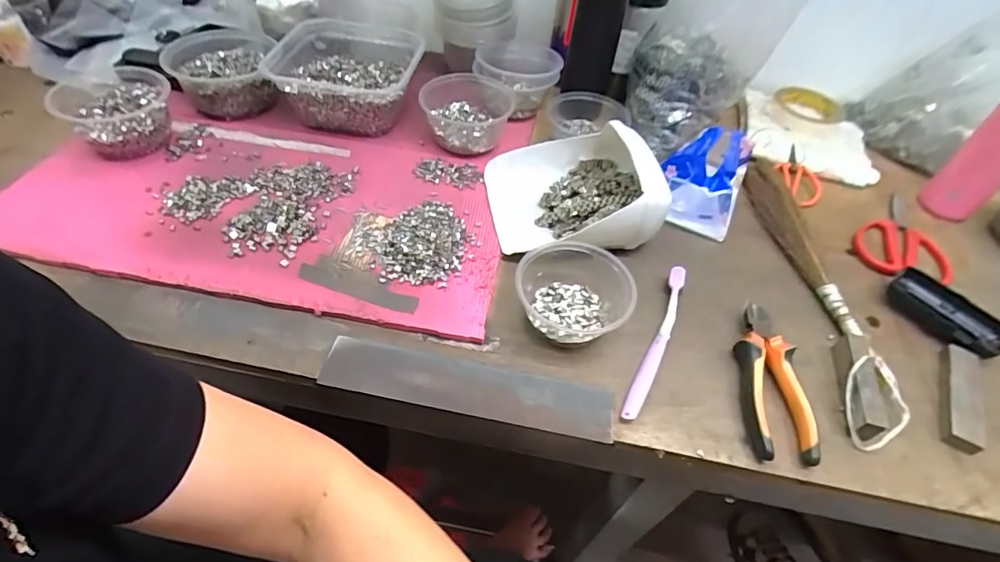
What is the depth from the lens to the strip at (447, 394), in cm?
42.5
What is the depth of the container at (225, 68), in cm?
64.7
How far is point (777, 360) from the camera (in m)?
0.436
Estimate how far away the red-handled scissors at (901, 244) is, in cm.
59.6
